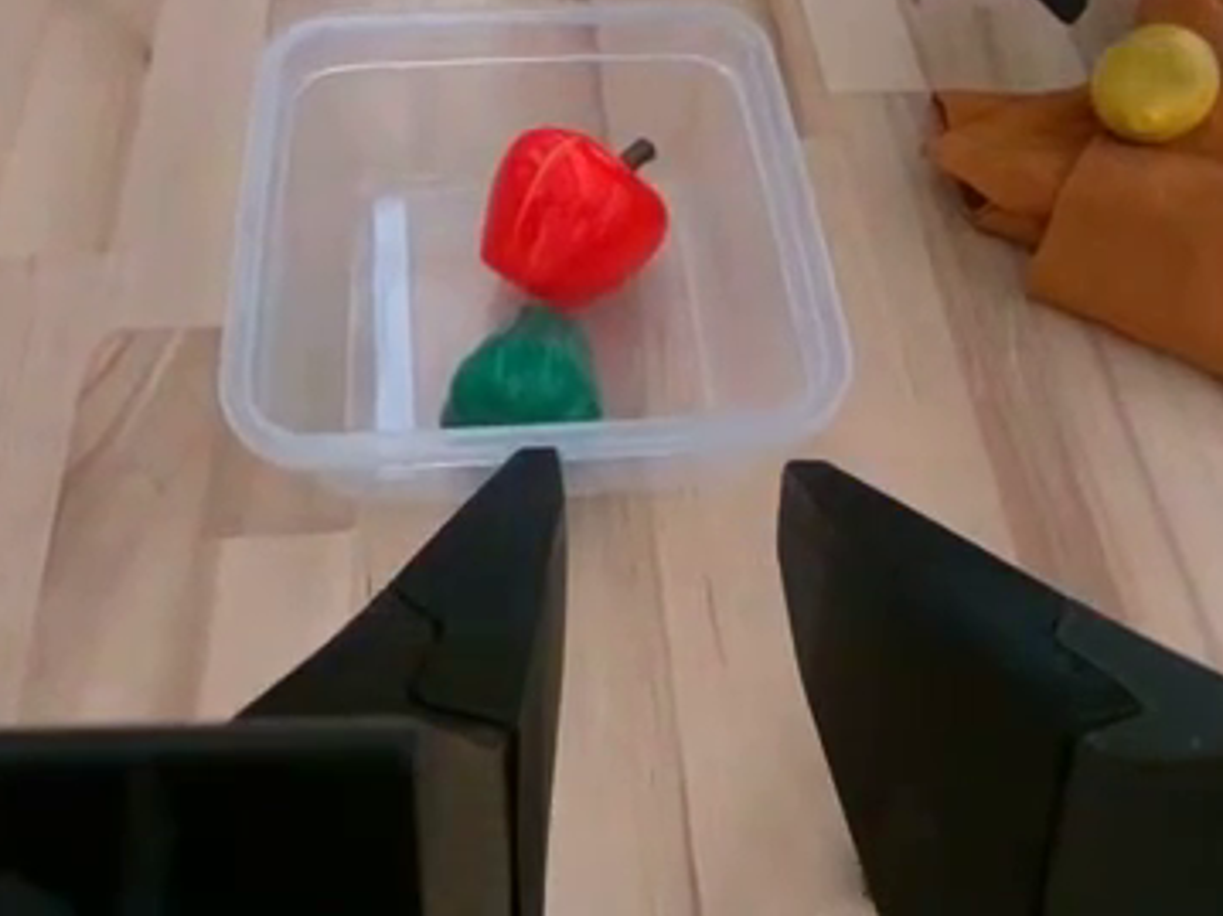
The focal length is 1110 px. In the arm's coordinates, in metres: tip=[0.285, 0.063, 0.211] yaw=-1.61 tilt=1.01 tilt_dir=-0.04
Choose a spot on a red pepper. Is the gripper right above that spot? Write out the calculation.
Red pepper: at (577, 209)
Where the gripper would land: (601, 909)
Error right in the image: about -0.004 m
Error up in the image: about 0.191 m
Image right, in the arm's axes = (cos(yaw), sin(yaw)) = (cos(-1.61), sin(-1.61)) = (-0.039, -0.999)
Image up, in the arm's axes = (-sin(yaw), cos(yaw)) = (0.999, -0.039)
Move = error right * image right + error up * image up = -0.004 * (-0.039, -0.999) + 0.191 * (0.999, -0.039) = (0.191, -0.003) m
Goal = tip + move = (0.285, 0.063) + (0.191, -0.003) = (0.476, 0.060) m
Length of the move = sqrt(0.191^2 + (-0.003)^2) = 0.191 m
Lined up (within 0.02 m)? 0.191 >= 0.02, so no
